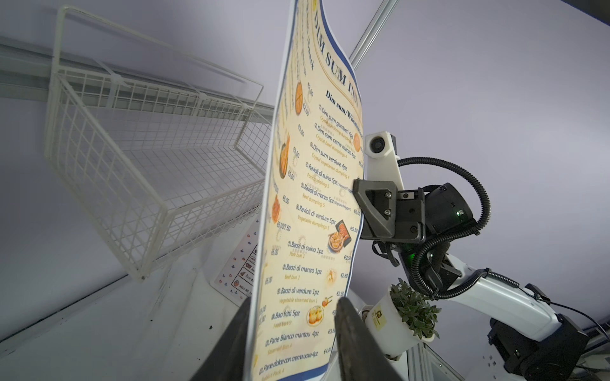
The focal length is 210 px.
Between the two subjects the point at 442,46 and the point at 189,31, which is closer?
the point at 189,31

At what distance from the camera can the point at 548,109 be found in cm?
56.6

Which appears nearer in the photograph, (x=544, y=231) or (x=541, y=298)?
(x=541, y=298)

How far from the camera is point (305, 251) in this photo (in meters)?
0.174

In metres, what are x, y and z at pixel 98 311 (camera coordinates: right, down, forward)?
(-0.358, 0.206, 0.377)

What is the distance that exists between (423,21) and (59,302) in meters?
1.036

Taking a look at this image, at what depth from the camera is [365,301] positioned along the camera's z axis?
2.798 ft

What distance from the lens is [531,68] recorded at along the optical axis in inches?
22.20

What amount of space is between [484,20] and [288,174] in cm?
79.0

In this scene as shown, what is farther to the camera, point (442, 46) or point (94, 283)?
point (442, 46)

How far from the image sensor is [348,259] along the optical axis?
227 millimetres

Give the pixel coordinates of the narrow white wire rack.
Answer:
(108, 159)

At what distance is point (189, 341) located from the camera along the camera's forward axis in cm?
42.1

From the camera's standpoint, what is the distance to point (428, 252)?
318mm

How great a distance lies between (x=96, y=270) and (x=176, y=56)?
0.380 meters

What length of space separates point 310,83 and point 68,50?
0.687 ft

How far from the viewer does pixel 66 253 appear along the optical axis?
310 millimetres

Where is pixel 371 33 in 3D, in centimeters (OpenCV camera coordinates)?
(22.4, -45.7, 67.4)
